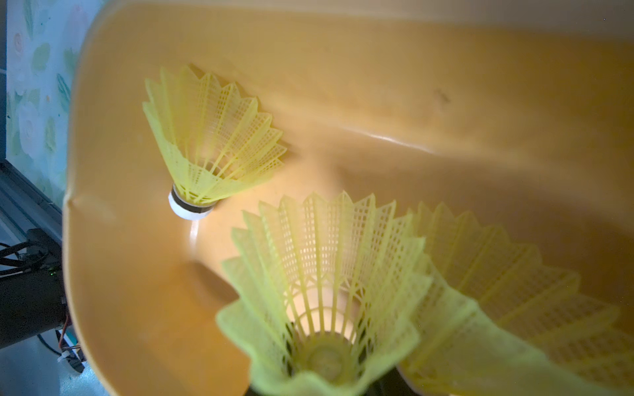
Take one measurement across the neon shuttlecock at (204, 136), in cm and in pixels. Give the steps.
Real span ~ 5.8 cm
Opposite edges: (159, 149), (271, 118)
Span in the image = sqrt((271 - 159)**2 + (149 - 118)**2) = 116 px
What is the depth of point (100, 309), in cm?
12.4
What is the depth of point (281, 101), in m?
0.121
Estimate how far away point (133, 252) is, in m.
0.135
